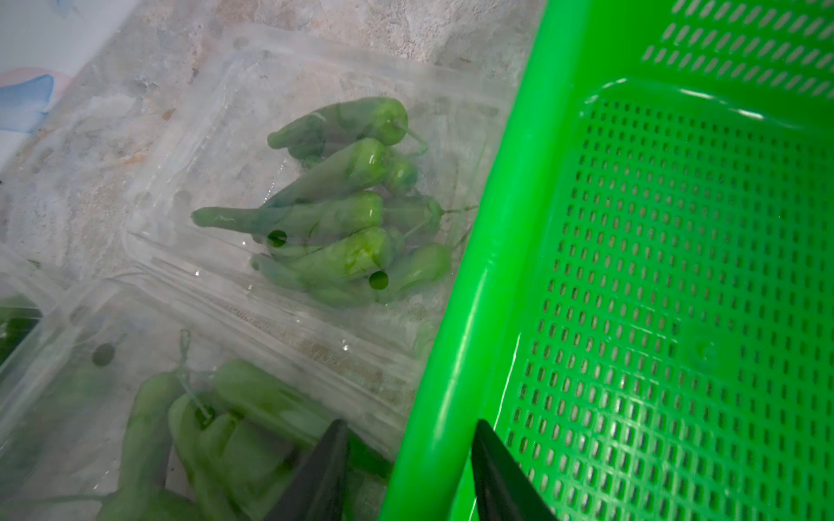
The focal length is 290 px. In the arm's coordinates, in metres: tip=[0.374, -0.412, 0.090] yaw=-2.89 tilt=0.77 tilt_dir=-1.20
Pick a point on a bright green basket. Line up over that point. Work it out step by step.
Bright green basket: pixel (455, 361)
Where the gripper would land: (410, 430)
Gap right in the picture ≈ 0.014 m
Gap up in the picture ≈ 0.020 m
Picture right, in the arm's axes = (cos(yaw), sin(yaw)) = (cos(-2.89), sin(-2.89)) = (-0.969, -0.249)
Picture up, in the arm's axes = (-sin(yaw), cos(yaw)) = (0.249, -0.969)
Move = gap right * picture right + gap up * picture up = 0.014 * (-0.969, -0.249) + 0.020 * (0.249, -0.969) = (-0.009, -0.023) m
Goal = tip + move = (0.374, -0.412) + (-0.009, -0.023) = (0.365, -0.435) m
Distance to move = sqrt((-0.009)^2 + (-0.023)^2) = 0.025 m
Already lined up (within 0.02 m)? 0.025 >= 0.02, so no
